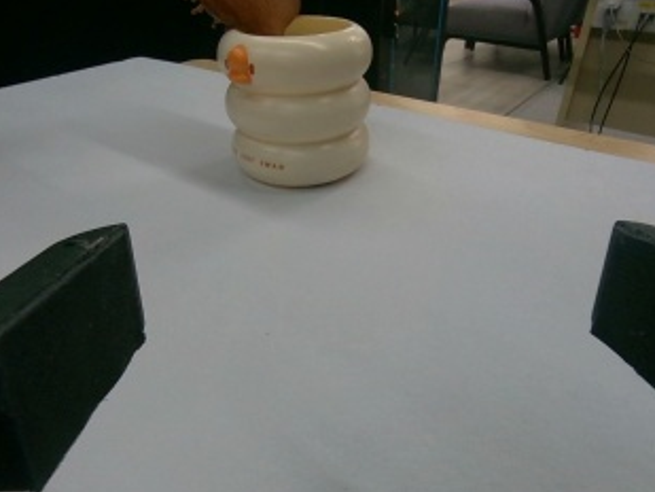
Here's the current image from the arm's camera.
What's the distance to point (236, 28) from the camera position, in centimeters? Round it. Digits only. 32
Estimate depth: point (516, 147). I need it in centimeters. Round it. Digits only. 39
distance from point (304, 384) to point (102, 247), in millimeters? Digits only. 130
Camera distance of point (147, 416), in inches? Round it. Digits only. 7
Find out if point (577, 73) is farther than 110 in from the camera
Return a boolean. False
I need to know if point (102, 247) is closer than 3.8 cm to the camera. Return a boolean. False
